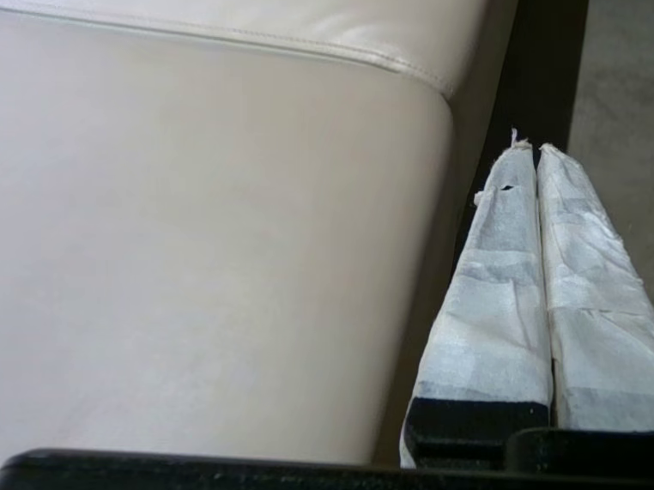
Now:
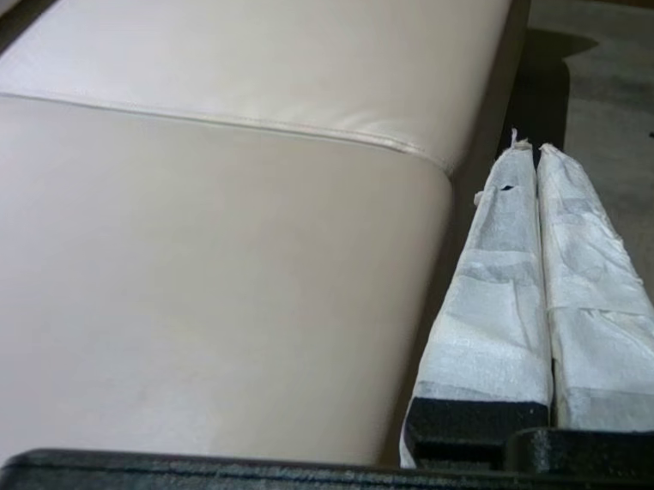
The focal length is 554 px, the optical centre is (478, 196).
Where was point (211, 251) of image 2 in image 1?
[153, 215]
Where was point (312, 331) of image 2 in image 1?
[279, 326]
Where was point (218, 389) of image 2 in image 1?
[166, 407]
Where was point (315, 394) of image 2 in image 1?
[284, 411]
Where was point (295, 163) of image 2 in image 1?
[255, 89]
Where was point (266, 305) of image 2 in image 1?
[222, 292]
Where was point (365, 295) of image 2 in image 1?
[343, 275]
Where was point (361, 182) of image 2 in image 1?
[338, 115]
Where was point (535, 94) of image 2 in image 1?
out of view
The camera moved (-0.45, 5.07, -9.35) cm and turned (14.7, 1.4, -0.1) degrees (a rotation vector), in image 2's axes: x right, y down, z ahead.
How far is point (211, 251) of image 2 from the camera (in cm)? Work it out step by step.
Match in image 1: (153, 215)
Lens distortion: small
With the camera's turn undone = (153, 215) rotated by (-14.7, -1.4, 0.1) degrees = (120, 363)
Shift in y = 363 − 251 = 112 px
Pixels from centre = 363 − 196 = 167 px
Depth = (focal length × move down − pixels from centre × move ahead) / shift = (554 × 5.07 − 167 × (-9.35)) / 112 = (2808.78 − (-1561.45)) / 112 = 4370.23 / 112 = 39.0 cm
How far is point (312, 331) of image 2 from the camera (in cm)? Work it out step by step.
Match in image 1: (279, 326)
Lens distortion: small
With the camera's turn undone = (279, 326) rotated by (-14.7, -1.4, 0.1) degrees = (242, 491)
Shift in y = 491 − 331 = 160 px
Pixels from centre = 491 − 196 = 295 px
Depth = (focal length × move down − pixels from centre × move ahead) / shift = (554 × 5.07 − 295 × (-9.35)) / 160 = (2808.78 − (-2758.25)) / 160 = 5567.03 / 160 = 34.8 cm
